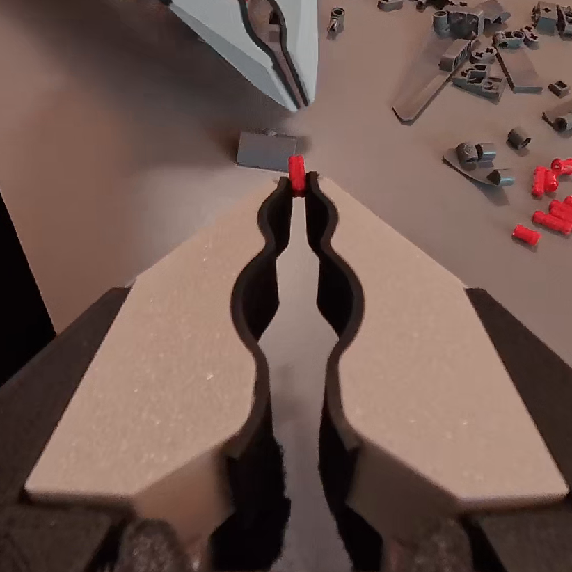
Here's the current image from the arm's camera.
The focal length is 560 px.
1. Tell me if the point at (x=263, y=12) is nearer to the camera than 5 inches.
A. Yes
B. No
B.
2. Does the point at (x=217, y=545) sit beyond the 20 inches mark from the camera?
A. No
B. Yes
A.
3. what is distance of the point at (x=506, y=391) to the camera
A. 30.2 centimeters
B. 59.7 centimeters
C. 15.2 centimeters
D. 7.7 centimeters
D.
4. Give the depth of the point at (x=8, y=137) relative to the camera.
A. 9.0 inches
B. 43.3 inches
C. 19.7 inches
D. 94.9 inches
A.
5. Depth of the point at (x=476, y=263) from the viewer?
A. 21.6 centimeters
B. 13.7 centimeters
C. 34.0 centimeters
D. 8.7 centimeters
A.
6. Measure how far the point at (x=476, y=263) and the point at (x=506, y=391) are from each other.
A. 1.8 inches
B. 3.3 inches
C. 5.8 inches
C.
